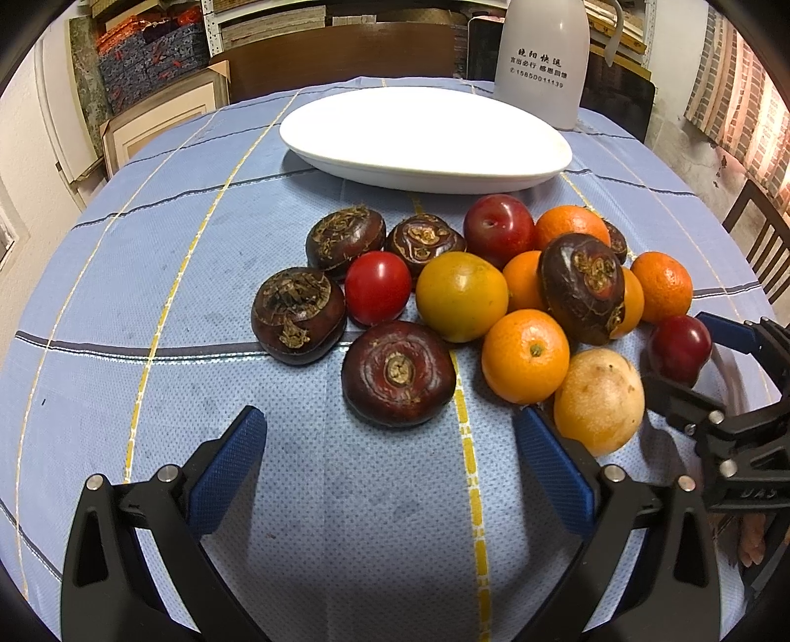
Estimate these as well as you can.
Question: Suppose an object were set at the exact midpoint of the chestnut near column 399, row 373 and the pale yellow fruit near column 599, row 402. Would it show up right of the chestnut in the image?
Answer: Yes.

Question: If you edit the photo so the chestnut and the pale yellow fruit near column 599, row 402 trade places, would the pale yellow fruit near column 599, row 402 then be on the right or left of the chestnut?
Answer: Left.

